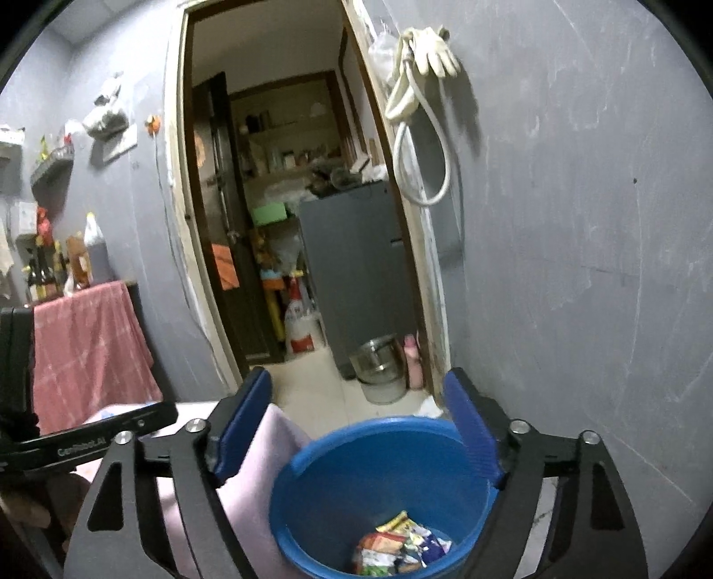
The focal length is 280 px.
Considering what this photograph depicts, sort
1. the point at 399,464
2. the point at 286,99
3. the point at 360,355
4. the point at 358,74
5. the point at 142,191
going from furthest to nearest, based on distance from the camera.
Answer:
the point at 286,99
the point at 358,74
the point at 360,355
the point at 142,191
the point at 399,464

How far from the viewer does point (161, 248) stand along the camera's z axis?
0.71m

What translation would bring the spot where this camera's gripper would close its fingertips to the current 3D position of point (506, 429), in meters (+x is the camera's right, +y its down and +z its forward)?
(0.050, 0.007, -0.056)

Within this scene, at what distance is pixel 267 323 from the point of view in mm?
1643

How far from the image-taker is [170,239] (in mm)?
710

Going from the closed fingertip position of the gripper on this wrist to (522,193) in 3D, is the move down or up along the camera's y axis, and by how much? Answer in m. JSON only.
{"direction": "up", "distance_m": 0.257}

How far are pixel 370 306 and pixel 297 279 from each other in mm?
715

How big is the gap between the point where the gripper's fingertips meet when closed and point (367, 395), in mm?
1036

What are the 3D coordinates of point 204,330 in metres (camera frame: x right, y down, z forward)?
(-0.479, 0.108, 0.783)

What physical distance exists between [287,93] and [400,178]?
74.23 inches

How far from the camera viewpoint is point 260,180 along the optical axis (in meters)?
1.86

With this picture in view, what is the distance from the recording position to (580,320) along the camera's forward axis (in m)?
0.39

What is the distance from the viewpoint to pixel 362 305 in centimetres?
122.5

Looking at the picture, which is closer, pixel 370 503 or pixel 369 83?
pixel 370 503

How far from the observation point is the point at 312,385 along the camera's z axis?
1.34 m

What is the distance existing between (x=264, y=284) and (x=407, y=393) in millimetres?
1071

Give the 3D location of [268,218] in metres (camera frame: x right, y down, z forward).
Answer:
(-0.601, -0.555, 1.818)

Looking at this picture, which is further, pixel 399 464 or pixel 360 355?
pixel 360 355

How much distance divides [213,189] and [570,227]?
5.645ft

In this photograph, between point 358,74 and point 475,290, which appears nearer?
point 475,290

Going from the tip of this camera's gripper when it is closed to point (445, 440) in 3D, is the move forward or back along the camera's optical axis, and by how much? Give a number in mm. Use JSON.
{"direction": "forward", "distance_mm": 195}

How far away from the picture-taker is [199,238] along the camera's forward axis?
0.78m

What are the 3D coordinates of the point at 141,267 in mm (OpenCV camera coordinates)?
(-701, -98, 701)

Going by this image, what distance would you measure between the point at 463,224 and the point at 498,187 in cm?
22.4

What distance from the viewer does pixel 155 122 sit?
59.5cm

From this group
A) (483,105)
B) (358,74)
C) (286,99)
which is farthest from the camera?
(286,99)

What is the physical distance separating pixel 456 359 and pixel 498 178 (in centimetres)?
63.2
